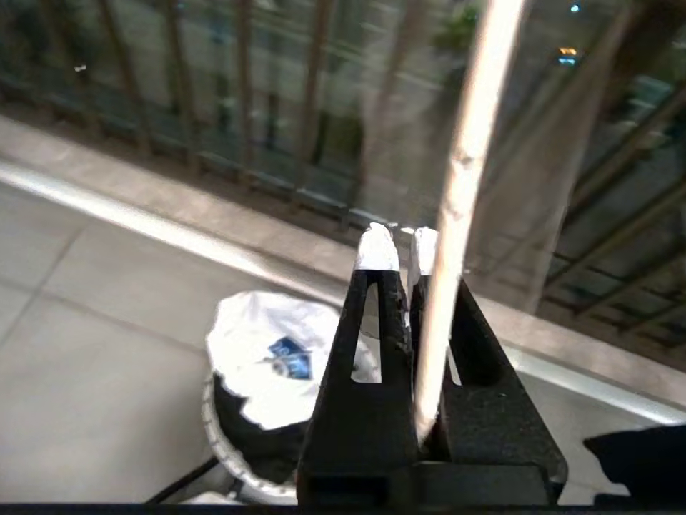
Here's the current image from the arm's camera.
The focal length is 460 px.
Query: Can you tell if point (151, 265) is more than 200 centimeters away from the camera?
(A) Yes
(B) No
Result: B
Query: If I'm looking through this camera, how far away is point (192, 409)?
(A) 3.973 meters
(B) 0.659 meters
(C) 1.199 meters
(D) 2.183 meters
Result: C
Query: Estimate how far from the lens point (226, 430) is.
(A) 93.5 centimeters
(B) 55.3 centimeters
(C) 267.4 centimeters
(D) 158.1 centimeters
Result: A
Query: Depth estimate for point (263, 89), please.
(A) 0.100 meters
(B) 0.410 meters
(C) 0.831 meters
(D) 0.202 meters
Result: C
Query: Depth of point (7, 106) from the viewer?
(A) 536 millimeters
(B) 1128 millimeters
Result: B
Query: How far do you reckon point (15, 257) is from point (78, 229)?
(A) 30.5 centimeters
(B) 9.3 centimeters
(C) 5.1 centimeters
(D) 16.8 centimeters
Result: D
